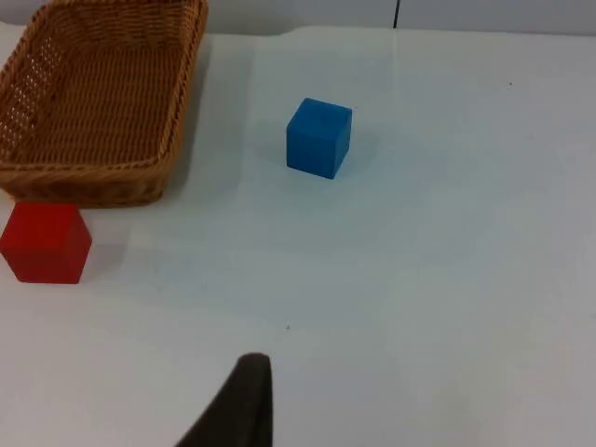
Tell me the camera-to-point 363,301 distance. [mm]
462 mm.
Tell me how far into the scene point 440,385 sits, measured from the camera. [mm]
416 mm.
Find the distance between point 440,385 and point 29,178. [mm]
358 mm.
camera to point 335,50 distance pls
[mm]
699 mm.
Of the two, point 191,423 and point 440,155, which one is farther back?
Point 440,155.
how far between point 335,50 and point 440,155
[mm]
214 mm.
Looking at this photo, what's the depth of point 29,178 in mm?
460 mm.
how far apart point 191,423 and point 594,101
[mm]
551 mm.
